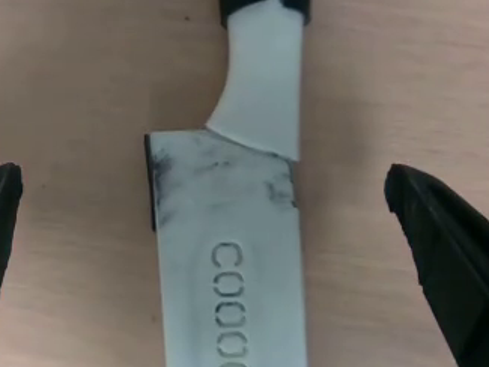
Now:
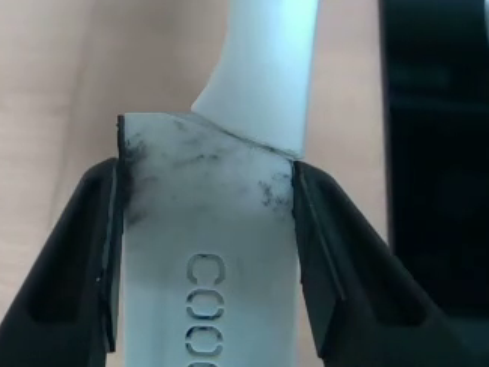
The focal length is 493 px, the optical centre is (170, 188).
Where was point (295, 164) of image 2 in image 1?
on the gripper
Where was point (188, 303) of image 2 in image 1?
moved
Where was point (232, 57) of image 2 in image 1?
moved
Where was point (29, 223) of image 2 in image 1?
out of view
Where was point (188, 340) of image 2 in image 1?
moved
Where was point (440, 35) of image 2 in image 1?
out of view
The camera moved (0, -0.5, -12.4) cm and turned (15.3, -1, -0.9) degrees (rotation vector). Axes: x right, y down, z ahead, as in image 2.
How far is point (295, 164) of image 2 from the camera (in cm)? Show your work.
Match in image 1: it moves with the camera, so can't triangulate
Estimated depth: about 13.2 cm
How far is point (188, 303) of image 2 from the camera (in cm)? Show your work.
Match in image 1: it moved, so can't triangulate
Estimated depth: about 13.1 cm
